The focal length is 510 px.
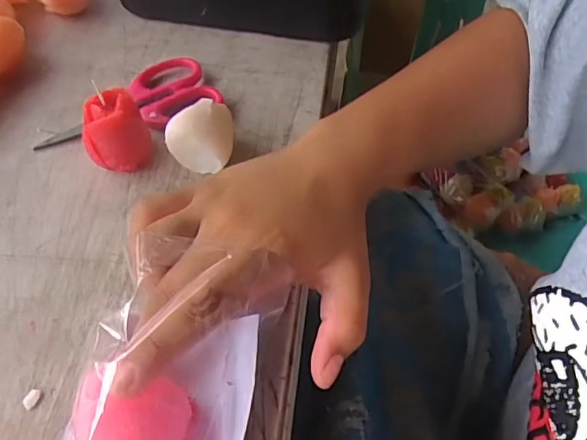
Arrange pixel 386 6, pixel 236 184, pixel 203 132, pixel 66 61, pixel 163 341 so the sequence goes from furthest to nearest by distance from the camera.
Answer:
pixel 386 6 > pixel 66 61 > pixel 203 132 > pixel 236 184 > pixel 163 341

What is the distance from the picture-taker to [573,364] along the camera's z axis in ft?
0.833

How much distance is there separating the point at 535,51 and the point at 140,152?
0.241 m

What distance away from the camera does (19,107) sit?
0.328 meters

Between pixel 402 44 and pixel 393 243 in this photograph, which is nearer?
pixel 393 243

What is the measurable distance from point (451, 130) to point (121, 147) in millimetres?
195

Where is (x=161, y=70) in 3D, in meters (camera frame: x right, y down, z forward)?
(-0.090, -0.102, 0.346)

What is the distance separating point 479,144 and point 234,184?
183 millimetres

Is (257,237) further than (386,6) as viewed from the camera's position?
No

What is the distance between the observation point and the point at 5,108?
1.068 feet

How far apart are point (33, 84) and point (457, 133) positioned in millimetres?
281

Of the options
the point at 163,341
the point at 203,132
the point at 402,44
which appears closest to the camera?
the point at 163,341

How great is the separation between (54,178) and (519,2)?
31.2 cm

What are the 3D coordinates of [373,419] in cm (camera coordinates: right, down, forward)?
(5.1, 12.8, 32.3)

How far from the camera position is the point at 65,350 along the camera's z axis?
23.7 centimetres

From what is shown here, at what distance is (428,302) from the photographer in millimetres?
370

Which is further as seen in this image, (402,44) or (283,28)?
(402,44)

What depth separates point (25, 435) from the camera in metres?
0.215

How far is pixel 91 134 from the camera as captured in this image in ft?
0.904

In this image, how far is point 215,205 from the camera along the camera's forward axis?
232 mm

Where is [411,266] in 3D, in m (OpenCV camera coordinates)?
(0.087, 0.034, 0.377)

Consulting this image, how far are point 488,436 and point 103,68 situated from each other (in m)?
0.364

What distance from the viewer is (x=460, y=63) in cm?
32.2
